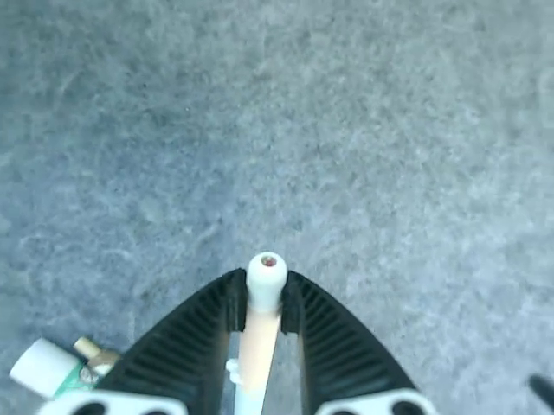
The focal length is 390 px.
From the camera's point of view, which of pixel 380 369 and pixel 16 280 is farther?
pixel 16 280

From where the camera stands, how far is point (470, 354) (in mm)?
181

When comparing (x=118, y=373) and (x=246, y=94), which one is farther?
(x=246, y=94)

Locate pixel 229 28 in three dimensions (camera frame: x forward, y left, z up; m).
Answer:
(0.149, 0.022, 0.068)

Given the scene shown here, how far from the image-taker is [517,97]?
0.491 feet

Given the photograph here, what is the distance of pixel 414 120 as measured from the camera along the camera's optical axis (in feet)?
0.503

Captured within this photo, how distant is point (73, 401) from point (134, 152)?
11.4 cm

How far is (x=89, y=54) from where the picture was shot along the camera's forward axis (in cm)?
15.7

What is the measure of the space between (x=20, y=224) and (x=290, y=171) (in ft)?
0.414

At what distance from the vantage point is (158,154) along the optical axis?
0.164 meters

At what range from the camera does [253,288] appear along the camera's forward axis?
0.124 m

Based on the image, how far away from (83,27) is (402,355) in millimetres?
197

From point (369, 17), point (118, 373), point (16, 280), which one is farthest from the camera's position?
point (16, 280)

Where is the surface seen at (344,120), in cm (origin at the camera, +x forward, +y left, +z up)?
(15.5, -2.2, 3.5)

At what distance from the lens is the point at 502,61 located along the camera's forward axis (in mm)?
147

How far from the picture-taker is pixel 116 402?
0.071 metres

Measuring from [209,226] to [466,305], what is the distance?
4.68 inches
